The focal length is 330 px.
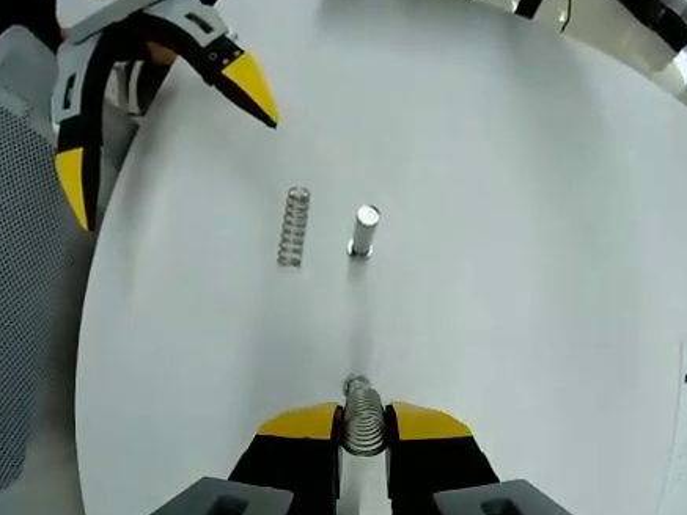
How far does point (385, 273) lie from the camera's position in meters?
0.217

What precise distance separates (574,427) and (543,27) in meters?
0.510

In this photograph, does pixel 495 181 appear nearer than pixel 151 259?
No

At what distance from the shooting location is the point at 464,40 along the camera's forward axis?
0.992ft

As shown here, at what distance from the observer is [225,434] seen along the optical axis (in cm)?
18.1

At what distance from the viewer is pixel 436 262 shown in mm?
221

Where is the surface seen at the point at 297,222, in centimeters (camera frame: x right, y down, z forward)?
(-3.1, -2.4, 22.3)

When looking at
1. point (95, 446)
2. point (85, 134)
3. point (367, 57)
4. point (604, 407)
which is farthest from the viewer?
point (367, 57)

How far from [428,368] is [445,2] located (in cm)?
43.6

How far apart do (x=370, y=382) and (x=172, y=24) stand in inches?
10.15

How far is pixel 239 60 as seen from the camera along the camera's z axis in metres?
0.164

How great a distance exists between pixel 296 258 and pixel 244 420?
0.111 m

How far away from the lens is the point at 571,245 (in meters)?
0.231

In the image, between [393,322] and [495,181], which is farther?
[495,181]

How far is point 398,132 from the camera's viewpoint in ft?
0.829

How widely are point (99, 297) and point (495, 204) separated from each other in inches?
12.33

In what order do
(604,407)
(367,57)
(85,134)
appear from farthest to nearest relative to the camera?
1. (367,57)
2. (604,407)
3. (85,134)

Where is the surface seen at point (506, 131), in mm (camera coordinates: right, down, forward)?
(147, -116, 262)

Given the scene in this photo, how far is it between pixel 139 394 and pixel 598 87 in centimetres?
59.4

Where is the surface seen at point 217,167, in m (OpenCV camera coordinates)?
(-0.097, -0.069, 0.237)

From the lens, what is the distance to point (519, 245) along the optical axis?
0.748 ft

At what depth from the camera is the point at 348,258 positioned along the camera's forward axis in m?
0.219
